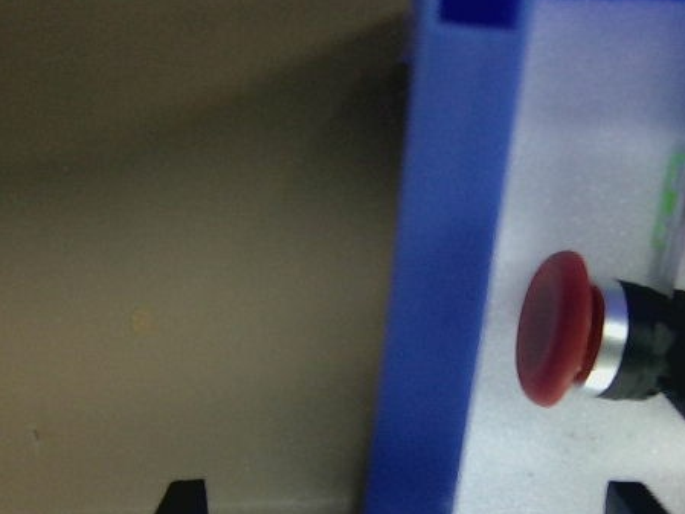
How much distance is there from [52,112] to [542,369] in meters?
0.17

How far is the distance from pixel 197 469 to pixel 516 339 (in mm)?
122

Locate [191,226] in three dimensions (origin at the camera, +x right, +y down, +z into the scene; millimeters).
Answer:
(-49, -10, 228)

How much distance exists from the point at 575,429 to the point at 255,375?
104mm

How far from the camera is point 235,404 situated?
241mm

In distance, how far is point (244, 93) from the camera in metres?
0.22

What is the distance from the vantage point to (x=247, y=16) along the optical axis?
0.21 metres

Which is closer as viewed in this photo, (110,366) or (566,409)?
(566,409)

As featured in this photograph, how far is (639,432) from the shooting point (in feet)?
0.67

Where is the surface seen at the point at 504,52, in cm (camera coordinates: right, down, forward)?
(1.7, -2.2, 7.7)

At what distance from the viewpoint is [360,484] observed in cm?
24.4

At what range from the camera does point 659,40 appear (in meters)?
0.18

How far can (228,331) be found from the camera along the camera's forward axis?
23.5 cm

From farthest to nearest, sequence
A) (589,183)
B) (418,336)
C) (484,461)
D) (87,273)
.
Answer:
(87,273), (484,461), (589,183), (418,336)

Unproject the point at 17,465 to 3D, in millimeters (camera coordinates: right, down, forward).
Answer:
(-117, 76, 252)

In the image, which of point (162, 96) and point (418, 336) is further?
point (162, 96)

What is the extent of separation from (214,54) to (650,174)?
13.0 cm

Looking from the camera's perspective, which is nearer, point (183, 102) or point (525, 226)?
point (525, 226)

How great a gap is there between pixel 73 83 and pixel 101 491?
14.3cm

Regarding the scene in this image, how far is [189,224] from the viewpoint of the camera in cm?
22.8

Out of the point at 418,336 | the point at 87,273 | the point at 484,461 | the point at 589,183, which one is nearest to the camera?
the point at 418,336

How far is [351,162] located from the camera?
0.22m

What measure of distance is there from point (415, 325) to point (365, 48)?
0.14 m
